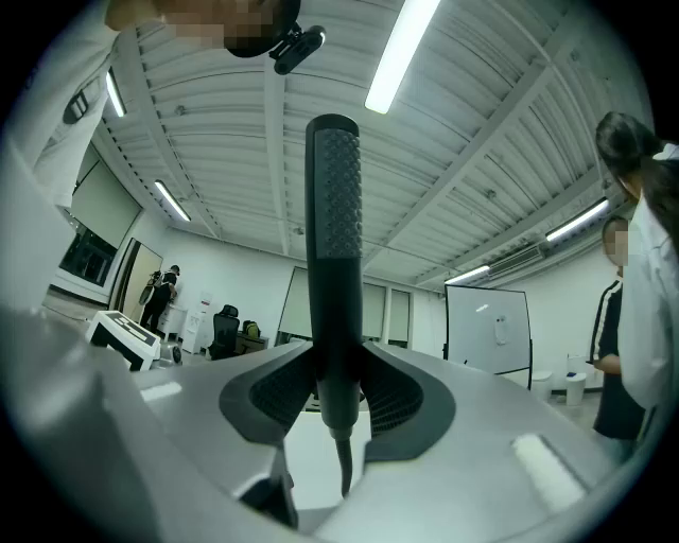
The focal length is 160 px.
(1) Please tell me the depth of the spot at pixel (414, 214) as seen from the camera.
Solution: Approx. 2.05 meters.
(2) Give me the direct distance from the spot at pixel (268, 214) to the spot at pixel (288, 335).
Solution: Approx. 2.60 meters.
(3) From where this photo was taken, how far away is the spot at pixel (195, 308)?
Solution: Approx. 2.69 meters.
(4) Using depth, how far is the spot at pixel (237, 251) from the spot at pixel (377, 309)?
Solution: Approx. 3.92 meters.
